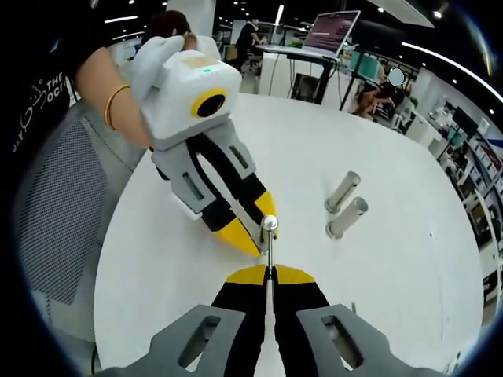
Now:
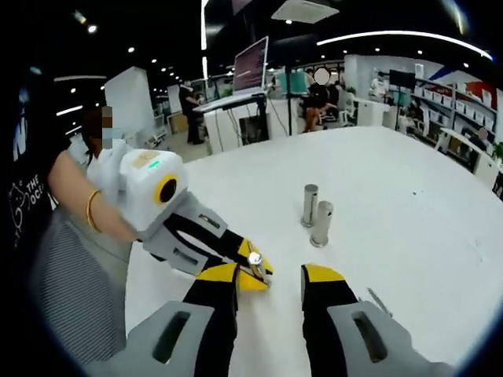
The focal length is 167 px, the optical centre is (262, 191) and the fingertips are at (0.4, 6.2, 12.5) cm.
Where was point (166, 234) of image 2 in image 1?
[183, 152]
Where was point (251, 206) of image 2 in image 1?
[284, 162]
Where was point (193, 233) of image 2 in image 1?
[214, 163]
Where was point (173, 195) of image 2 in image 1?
[213, 114]
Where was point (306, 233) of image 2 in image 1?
[326, 218]
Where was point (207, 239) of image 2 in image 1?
[227, 176]
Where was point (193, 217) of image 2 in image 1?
[223, 145]
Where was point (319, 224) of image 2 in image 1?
[344, 216]
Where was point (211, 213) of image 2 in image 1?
[244, 149]
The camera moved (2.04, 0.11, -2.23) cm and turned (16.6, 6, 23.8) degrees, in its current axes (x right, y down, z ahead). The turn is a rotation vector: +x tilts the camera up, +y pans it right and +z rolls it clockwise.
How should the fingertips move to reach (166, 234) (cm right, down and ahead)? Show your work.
Same point in image 1: (183, 152)
Lens distortion: too large to triangulate
Depth ≈ 13.7 cm
Right of the camera ≈ -9.2 cm
Down from the camera ≈ 4.1 cm
From the fingertips = (right, down, depth) - fingertips = (-9.2, 4.1, 13.7) - (0.4, 6.2, 12.5) = (-9.6, -2.1, 1.2) cm
Between the fingers? no
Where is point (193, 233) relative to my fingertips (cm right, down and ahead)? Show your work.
Same point in image 1: (214, 163)
Lens distortion: too large to triangulate
Depth ≈ 16.7 cm
Right of the camera ≈ -7.5 cm
Down from the camera ≈ 4.6 cm
From the fingertips = (right, down, depth) - fingertips = (-7.5, 4.6, 16.7) - (0.4, 6.2, 12.5) = (-7.9, -1.6, 4.2) cm
Between the fingers? no
